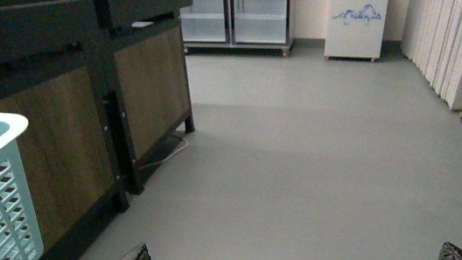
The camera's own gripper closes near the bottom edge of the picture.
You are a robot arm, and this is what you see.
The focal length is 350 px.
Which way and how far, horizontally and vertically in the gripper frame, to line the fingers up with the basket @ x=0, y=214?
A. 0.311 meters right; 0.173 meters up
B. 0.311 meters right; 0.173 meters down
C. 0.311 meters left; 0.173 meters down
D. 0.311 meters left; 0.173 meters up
C. 0.311 meters left; 0.173 meters down
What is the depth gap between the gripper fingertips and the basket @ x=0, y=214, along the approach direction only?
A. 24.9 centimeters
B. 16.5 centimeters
A. 24.9 centimeters
